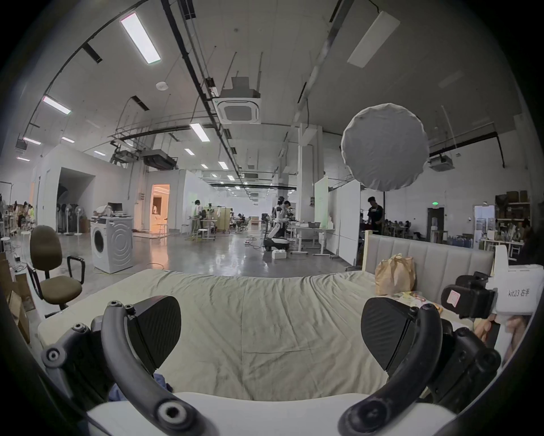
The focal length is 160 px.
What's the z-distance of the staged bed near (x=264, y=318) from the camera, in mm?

662 mm

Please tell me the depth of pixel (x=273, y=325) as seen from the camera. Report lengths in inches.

24 in

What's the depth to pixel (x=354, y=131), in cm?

111 cm

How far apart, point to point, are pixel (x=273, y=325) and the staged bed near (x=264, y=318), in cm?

7 cm

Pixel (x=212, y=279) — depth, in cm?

108 cm

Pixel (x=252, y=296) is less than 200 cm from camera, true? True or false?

True

